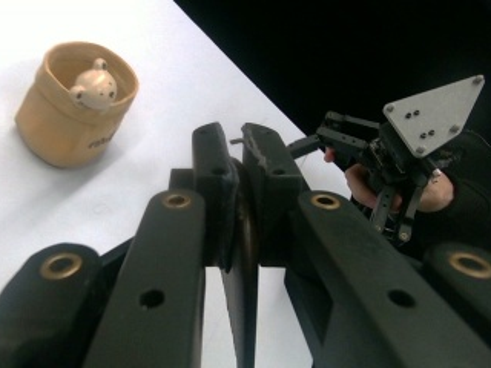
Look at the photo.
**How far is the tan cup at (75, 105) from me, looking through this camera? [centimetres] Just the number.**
23.5

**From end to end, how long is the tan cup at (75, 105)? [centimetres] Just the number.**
10.8

